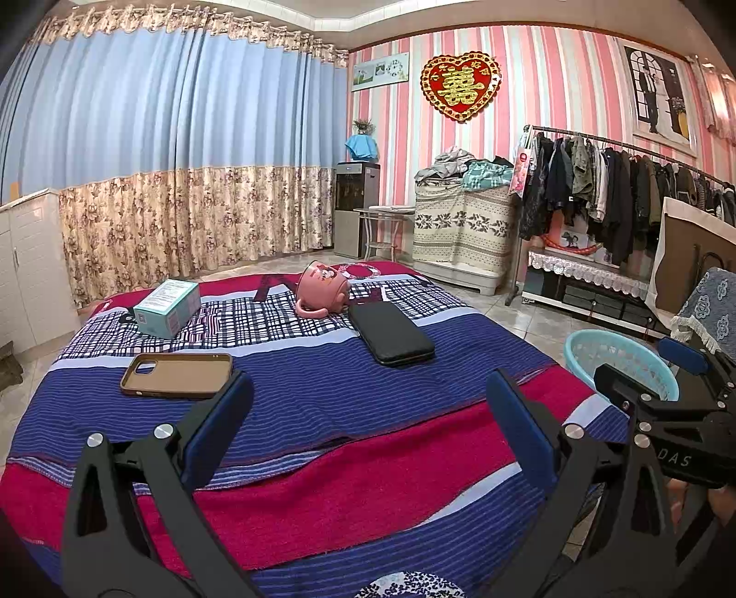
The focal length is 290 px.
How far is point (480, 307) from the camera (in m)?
1.85
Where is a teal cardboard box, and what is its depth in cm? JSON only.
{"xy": [169, 307], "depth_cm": 34.3}
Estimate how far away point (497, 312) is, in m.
1.77
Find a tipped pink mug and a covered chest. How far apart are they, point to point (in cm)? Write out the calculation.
Tipped pink mug: at (321, 291), depth ≈ 43.8 cm
Covered chest: at (465, 230), depth ≈ 202.0 cm
Gap in the image plane ≈ 93.0 cm
Depth gap = 202.0 - 43.8 = 158.2 cm
Total distance = √(gap in the image plane² + depth gap²) = √(93.0² + 158.2²) = 183.5 cm
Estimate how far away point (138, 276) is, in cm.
173.2
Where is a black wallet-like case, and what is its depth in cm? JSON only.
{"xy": [391, 334], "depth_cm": 37.9}
